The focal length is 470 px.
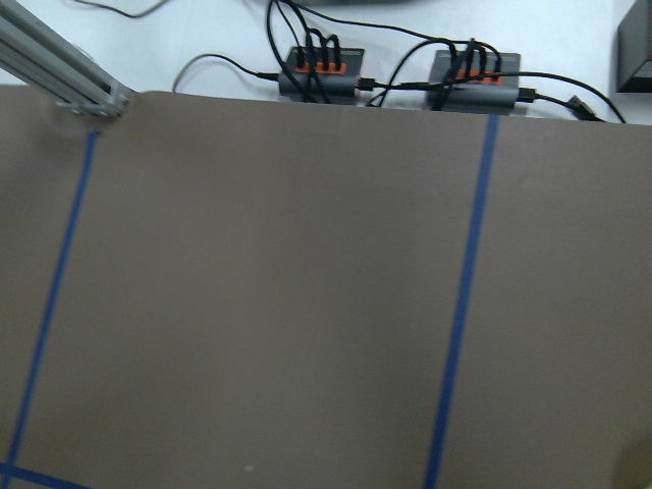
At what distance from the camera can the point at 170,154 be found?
467 mm

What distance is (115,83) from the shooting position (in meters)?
0.483

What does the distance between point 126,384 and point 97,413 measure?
0.128 feet

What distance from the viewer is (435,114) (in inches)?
16.80

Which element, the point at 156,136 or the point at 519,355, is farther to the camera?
the point at 156,136

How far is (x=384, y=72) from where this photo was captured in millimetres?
528

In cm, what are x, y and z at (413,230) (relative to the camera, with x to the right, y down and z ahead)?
(7.7, -1.1, 41.5)

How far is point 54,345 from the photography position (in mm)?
457

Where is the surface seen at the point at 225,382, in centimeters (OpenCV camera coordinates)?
(-9.1, 12.6, 42.3)

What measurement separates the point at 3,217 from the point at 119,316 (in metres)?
0.174

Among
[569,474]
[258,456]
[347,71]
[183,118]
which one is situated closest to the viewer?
[569,474]

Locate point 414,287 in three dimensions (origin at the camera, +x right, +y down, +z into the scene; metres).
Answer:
(0.076, 0.039, 0.408)

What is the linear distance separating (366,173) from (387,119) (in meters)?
0.054

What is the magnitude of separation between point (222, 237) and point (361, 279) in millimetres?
137

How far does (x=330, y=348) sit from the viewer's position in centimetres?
41.2

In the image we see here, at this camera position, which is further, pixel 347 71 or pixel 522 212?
pixel 347 71

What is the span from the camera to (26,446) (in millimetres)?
445

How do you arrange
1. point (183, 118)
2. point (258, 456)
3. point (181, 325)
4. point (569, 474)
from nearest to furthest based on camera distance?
point (569, 474) < point (258, 456) < point (181, 325) < point (183, 118)

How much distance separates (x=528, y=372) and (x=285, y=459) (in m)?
0.216

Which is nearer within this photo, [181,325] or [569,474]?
[569,474]

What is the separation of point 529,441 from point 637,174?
23.7 cm

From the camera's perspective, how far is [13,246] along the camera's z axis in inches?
18.98

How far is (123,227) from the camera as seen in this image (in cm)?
46.3
